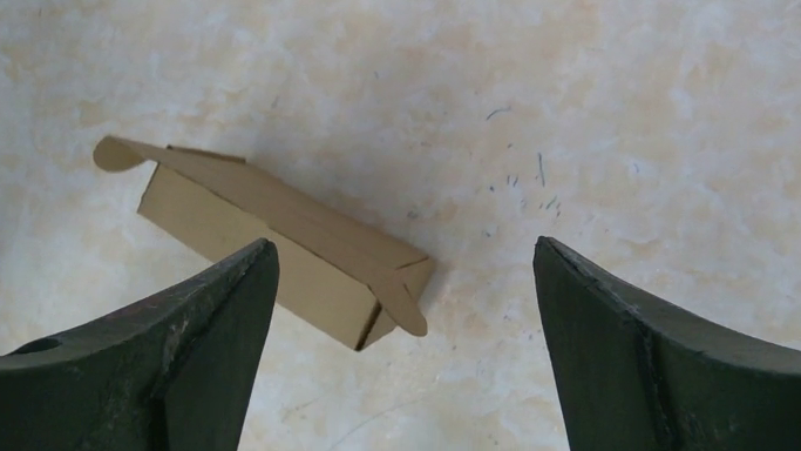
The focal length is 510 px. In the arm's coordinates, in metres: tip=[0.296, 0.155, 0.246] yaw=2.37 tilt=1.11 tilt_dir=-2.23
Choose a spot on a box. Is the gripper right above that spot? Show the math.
Box: pixel (354, 274)
Spot straight below the gripper: (476, 277)
Gap right in the image ≈ -0.050 m
Gap up in the image ≈ -0.003 m
Image right, in the arm's axes = (cos(yaw), sin(yaw)) = (cos(2.37), sin(2.37)) = (-0.717, 0.697)
Image up, in the arm's axes = (-sin(yaw), cos(yaw)) = (-0.697, -0.717)
Move = gap right × image right + gap up × image up = -0.050 × (-0.717, 0.697) + (-0.003) × (-0.697, -0.717) = (0.038, -0.033) m
New position = tip + move = (0.296, 0.155) + (0.038, -0.033) = (0.334, 0.122) m
Length of the move = √(0.038² + (-0.033)²) = 0.050 m
Lined up (within 0.02 m)? 0.050 ≥ 0.02, so no
